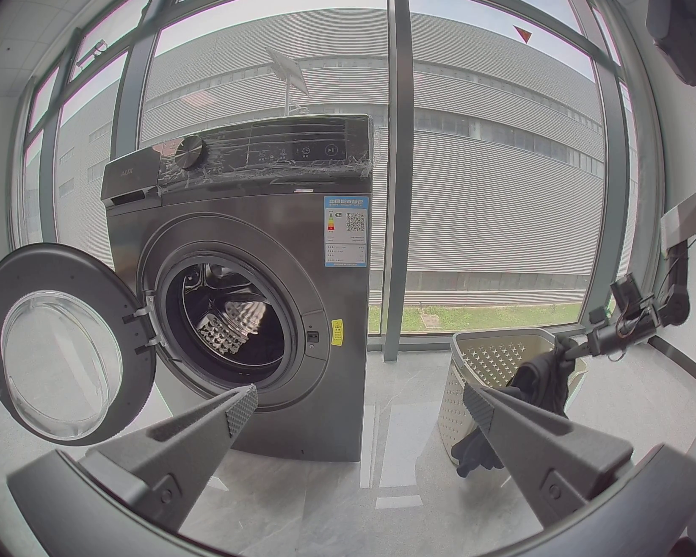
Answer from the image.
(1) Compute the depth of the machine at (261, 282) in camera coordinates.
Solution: 368 millimeters
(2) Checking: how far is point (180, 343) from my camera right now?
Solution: 431 millimeters
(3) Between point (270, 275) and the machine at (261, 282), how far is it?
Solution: 21 millimeters
